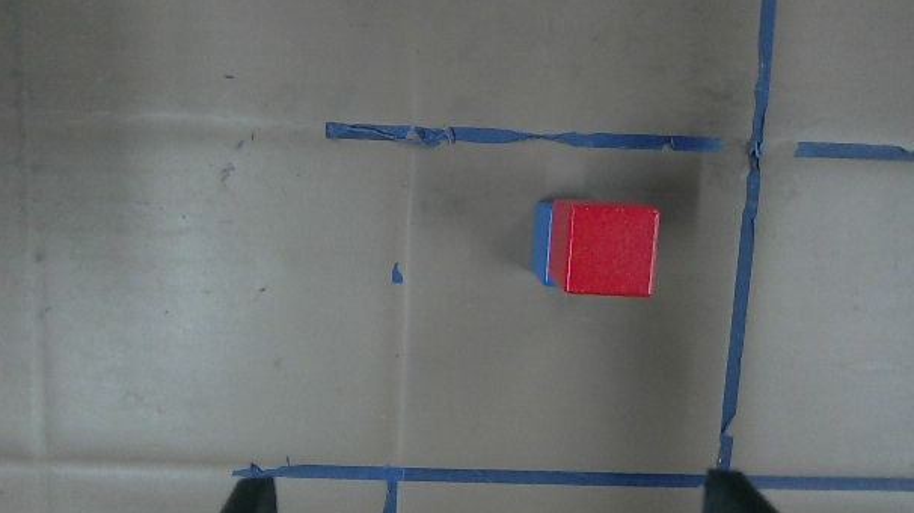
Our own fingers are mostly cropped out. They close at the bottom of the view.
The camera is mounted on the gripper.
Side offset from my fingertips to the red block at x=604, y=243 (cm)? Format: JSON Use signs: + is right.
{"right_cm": 8.1}
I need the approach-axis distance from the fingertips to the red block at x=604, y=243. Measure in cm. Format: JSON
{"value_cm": 23.1}
